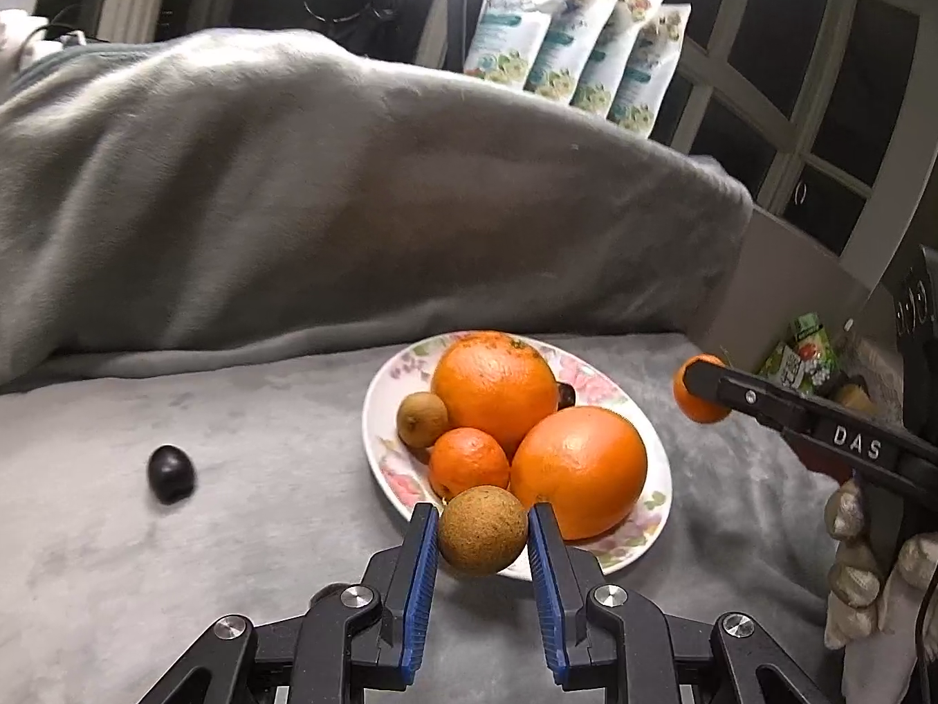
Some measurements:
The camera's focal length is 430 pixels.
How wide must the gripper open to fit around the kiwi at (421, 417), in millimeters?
26 millimeters

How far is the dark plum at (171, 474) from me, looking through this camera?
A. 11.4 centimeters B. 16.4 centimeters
B.

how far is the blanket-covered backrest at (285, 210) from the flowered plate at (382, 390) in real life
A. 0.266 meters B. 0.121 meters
B.

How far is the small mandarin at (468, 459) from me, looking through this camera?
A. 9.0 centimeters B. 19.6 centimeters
B.

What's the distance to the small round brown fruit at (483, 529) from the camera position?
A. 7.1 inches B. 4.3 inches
B.

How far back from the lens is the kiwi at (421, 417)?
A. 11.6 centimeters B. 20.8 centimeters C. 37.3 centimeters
B.

